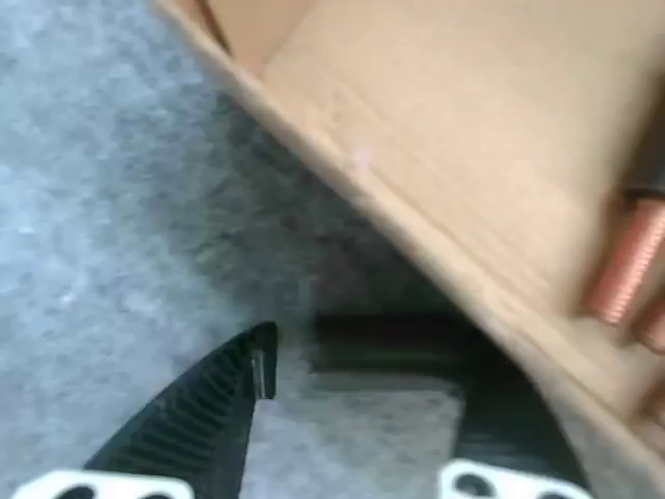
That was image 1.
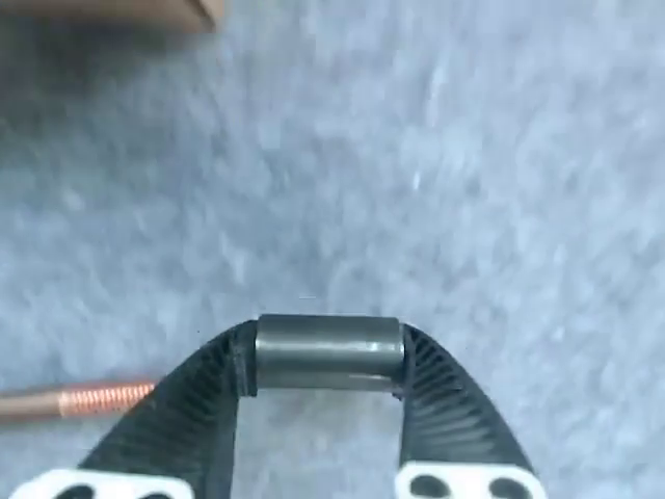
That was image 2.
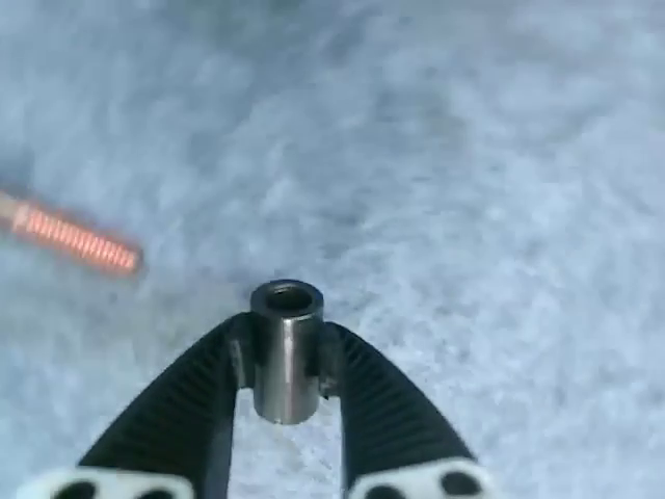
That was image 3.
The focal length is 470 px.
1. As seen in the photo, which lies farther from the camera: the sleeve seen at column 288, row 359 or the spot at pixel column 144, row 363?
The spot at pixel column 144, row 363
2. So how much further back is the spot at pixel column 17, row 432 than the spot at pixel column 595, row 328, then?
2.6 cm
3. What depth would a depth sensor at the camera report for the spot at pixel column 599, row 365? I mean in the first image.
12.1 cm
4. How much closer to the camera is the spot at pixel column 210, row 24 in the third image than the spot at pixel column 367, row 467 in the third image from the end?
2.2 cm
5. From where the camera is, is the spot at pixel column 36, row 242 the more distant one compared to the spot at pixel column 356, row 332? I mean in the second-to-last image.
Yes
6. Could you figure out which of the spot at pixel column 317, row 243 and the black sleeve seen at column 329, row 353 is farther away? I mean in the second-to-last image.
The spot at pixel column 317, row 243
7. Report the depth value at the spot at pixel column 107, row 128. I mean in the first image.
12.3 cm
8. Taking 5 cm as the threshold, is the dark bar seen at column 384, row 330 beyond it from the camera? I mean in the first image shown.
Yes
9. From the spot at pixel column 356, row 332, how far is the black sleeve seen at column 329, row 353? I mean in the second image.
0.8 cm
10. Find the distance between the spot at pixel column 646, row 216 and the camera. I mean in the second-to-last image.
13.5 cm
